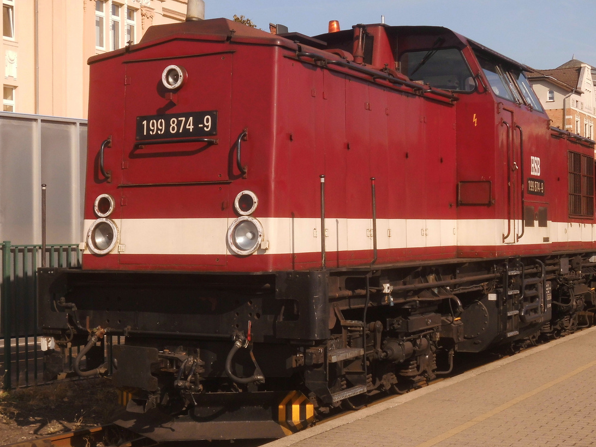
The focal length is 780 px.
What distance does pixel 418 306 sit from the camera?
7877 millimetres

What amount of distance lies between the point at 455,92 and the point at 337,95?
259cm

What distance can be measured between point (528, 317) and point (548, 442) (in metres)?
4.38

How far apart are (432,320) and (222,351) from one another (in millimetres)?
2666

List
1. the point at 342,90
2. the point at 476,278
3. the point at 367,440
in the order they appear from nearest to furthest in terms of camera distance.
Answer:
the point at 367,440, the point at 342,90, the point at 476,278

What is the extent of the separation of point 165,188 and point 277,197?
3.55ft

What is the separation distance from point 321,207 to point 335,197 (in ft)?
1.51

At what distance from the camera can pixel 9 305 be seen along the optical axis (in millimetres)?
9249

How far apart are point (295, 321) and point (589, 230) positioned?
9.25 metres

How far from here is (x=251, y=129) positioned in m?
6.44

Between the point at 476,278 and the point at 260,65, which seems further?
the point at 476,278

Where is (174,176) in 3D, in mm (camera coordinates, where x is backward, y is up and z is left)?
(-6733, 410, 1066)

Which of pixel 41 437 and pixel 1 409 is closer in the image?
pixel 41 437

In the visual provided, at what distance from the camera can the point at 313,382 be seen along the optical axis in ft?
20.4

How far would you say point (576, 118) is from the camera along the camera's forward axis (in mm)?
56100

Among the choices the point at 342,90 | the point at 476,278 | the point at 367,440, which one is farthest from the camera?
the point at 476,278

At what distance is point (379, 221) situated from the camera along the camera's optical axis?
776 centimetres

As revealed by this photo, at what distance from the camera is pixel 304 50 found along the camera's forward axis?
22.0ft

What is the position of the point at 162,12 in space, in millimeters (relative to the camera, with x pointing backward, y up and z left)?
(-31065, 8409, 5377)

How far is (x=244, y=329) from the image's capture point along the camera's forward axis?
244 inches

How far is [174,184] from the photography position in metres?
6.72

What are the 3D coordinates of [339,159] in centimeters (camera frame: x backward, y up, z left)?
(-722, 59, -38)
